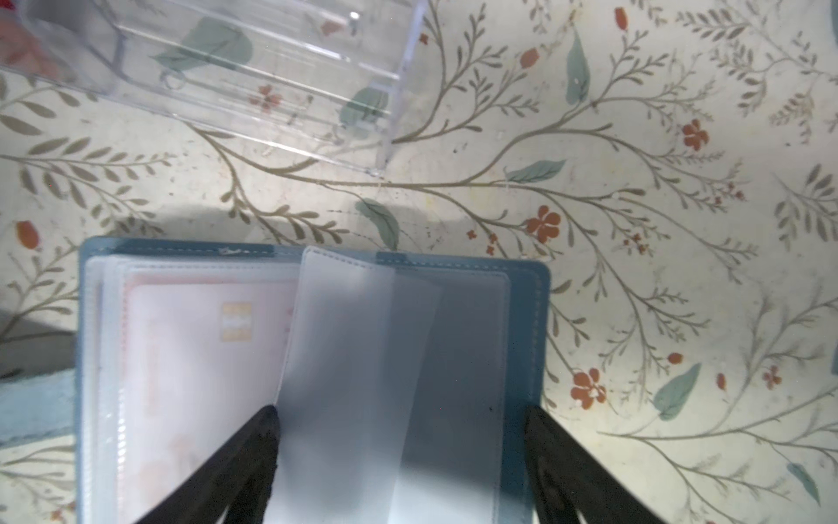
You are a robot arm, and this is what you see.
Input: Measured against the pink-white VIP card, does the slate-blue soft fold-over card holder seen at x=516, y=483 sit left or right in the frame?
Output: Right.
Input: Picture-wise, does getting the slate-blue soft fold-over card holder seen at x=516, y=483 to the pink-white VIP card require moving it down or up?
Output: Up.
